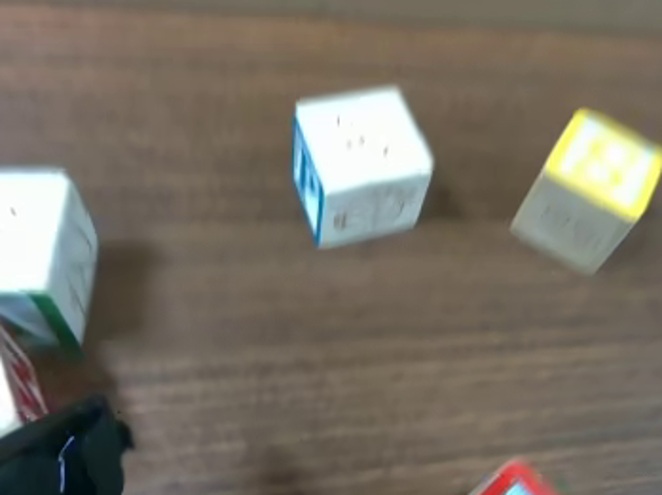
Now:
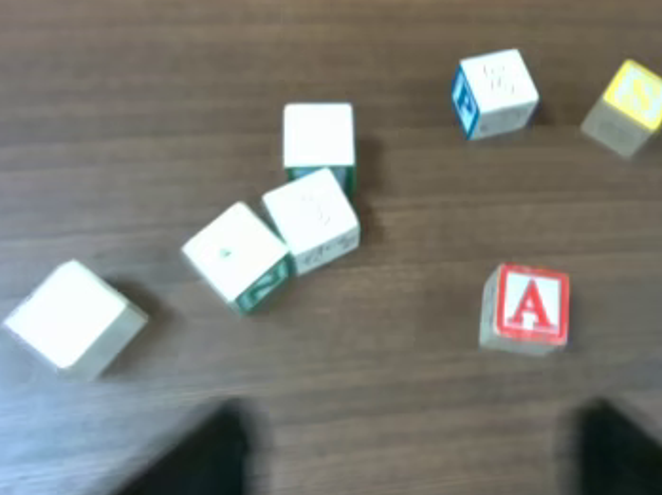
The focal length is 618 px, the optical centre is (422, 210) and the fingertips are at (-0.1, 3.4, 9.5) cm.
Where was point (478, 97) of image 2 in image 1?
[323, 165]
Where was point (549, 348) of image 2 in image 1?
out of view
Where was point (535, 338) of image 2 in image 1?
out of view
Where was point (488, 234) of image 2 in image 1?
[347, 424]
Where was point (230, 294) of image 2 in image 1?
out of view
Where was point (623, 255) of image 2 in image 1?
[601, 449]
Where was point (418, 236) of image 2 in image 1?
[203, 432]
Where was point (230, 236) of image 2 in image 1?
out of view
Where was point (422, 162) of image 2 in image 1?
[228, 285]
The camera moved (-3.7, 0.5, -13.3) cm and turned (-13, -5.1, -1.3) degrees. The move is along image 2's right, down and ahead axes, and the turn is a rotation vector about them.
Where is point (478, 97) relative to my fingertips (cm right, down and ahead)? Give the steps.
In image 1: (323, 165)
Lens distortion: small
Without the rotation = (323, 165) rotated by (13, 5.1, 1.3) degrees = (379, 19)
Disparity in x = 379 - 478 = -99 px
Pixels from centre = 379 - 422 = -43 px
Depth = (focal length * move right - pixels from centre * move ahead) / disparity = (618 * (-3.7) - (-43) * (-13.3)) / (-99) = (-2286.6 - 571.9) / (-99) = -2858.5 / (-99) = 28.9 cm
Right of the camera = (x - centre x) * depth / focal length = (478 - 422) * 28.9 / 618 = 2.6 cm
Down from the camera = (y - centre y) * depth / focal length = (97 - 210) * 28.9 / 618 = -5.3 cm
From the fingertips = (right, down, depth) - fingertips = (2.6, -5.3, 28.9) - (-0.1, 3.4, 9.5) = (2.7, -8.7, 19.4) cm
Would closing now pinch that exact spot? no
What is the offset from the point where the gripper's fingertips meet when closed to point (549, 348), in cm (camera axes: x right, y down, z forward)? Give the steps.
In image 1: out of view, so can't triangulate
Depth: about 26.0 cm
Right of the camera = (x - centre x) * depth / focal length = (549 - 422) * 26.0 / 618 = 5.3 cm
Down from the camera = (y - centre y) * depth / focal length = (348 - 210) * 26.0 / 618 = 5.8 cm
From the fingertips = (right, down, depth) - fingertips = (5.3, 5.8, 26.0) - (-0.1, 3.4, 9.5) = (5.4, 2.4, 16.5) cm
Would closing now pinch that exact spot? no
